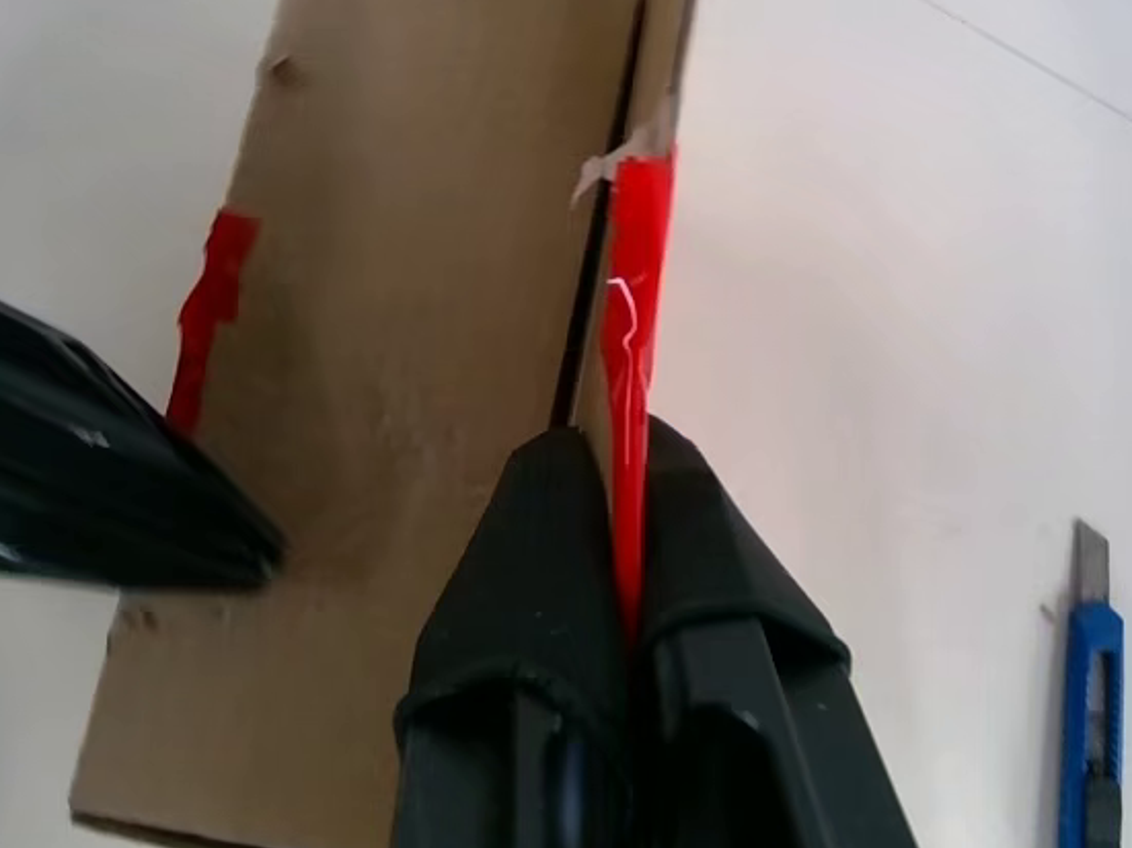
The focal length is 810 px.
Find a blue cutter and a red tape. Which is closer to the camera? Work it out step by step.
Blue cutter: pixel (1093, 664), depth: about 23.9 cm
Red tape: pixel (208, 309), depth: about 13.1 cm
Comparison: 13.1 < 23.9
Closer to the camera: red tape
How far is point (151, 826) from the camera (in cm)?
10.9
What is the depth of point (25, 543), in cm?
9.4
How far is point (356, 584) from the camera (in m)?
0.12
